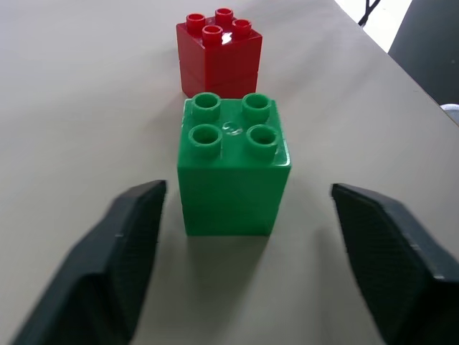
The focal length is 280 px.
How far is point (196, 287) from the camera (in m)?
0.093
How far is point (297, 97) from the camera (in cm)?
16.8
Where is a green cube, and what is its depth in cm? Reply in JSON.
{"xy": [234, 172], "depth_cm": 8.4}
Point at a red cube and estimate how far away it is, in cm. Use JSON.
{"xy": [219, 56], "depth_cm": 13.7}
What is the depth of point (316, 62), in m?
0.198
